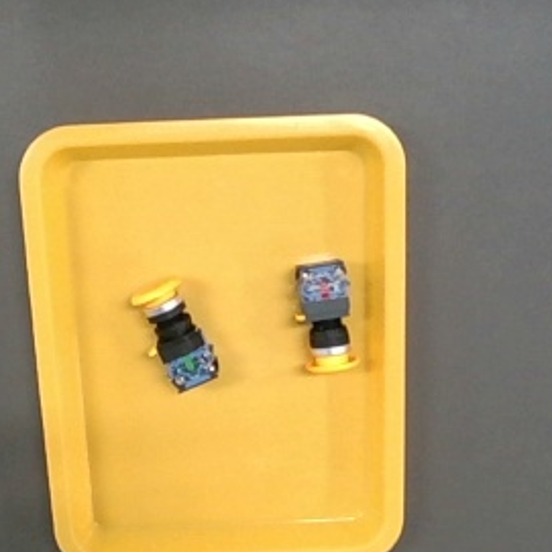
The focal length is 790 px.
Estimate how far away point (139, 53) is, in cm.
55.1
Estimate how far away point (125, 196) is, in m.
0.570
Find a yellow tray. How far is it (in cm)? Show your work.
Pixel: (269, 467)
Edges: (38, 352), (404, 337)
Size in the image = sqrt((404 - 38)^2 + (352 - 337)^2) = 366 px
Actual size ≈ 26.5 cm
Depth = focal length * actual size / size in the image = 790 * 26.5 / 366 = 57.2 cm
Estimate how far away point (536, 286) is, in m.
0.585
